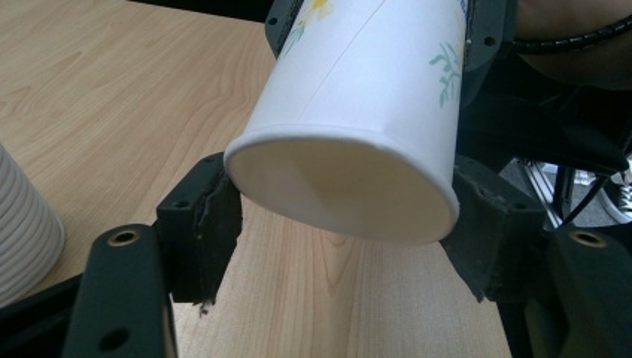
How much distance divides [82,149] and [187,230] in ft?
0.733

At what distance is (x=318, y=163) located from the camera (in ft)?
0.240

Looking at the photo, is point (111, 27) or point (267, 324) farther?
point (111, 27)

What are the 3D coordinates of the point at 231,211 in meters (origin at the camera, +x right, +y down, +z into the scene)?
(-0.024, 0.009, 0.092)

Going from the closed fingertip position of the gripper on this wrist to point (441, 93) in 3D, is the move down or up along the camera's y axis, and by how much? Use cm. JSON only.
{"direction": "up", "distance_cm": 2.2}

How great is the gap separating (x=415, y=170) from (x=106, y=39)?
419 millimetres

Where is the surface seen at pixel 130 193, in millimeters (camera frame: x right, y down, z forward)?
(-126, 9, 218)

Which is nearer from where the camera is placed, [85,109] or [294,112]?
[294,112]

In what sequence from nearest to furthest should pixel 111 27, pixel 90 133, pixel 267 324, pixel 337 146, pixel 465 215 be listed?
pixel 337 146
pixel 465 215
pixel 267 324
pixel 90 133
pixel 111 27

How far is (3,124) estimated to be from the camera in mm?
248

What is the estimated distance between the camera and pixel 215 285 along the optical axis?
8.3 centimetres

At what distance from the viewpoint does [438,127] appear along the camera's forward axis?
0.240 feet

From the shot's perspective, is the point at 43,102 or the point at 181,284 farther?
the point at 43,102

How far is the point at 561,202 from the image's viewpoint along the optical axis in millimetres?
1140

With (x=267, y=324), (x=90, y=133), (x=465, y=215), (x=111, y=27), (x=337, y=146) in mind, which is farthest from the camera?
(x=111, y=27)

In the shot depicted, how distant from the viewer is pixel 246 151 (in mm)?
75

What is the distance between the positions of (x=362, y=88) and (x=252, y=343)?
14.5cm

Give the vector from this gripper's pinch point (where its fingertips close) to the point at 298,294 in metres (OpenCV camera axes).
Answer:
(-0.020, 0.064, 0.072)

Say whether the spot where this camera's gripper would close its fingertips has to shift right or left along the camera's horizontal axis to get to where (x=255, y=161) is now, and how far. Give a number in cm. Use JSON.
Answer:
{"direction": "left", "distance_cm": 2.4}

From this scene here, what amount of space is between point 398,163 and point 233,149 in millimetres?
38

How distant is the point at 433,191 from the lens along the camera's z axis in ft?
0.235

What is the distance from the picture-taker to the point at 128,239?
0.240ft

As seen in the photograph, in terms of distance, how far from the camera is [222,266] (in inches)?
3.46

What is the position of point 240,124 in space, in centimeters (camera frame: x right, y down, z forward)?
(-6.6, -4.8, 28.5)

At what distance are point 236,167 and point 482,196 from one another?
63mm

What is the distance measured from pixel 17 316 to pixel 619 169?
522 millimetres

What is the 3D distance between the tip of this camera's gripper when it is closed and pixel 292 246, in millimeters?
105
